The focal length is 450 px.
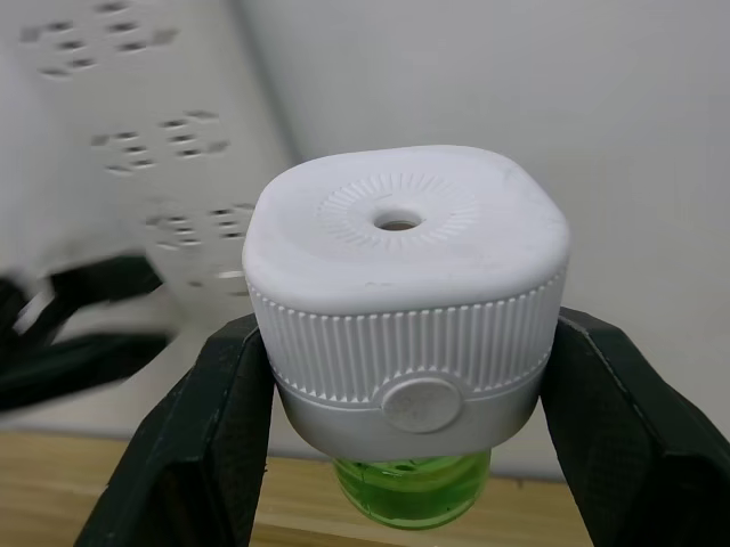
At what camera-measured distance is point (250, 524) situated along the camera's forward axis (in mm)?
71

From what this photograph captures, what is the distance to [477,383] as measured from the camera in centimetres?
7.3

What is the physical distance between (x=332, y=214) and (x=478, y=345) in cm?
3.6

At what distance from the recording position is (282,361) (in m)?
0.075

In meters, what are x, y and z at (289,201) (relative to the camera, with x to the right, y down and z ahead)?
(-0.015, -0.014, 0.089)

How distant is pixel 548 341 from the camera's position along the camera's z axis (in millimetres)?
76

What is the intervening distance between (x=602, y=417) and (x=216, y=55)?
0.164 meters

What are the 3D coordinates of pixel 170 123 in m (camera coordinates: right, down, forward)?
(-0.077, -0.059, 0.175)

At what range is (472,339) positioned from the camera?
0.068m

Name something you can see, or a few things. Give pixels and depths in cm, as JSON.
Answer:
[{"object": "mosquito repellent heater", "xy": [406, 301], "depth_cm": 6.5}]

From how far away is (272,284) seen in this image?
6.9cm

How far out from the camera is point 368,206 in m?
0.087

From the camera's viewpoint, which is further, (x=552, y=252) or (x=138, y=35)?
(x=138, y=35)

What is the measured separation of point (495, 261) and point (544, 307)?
12 millimetres

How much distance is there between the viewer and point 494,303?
0.066m

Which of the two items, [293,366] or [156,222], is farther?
[156,222]

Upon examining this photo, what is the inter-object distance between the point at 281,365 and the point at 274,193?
36 mm

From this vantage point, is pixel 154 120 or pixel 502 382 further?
pixel 154 120
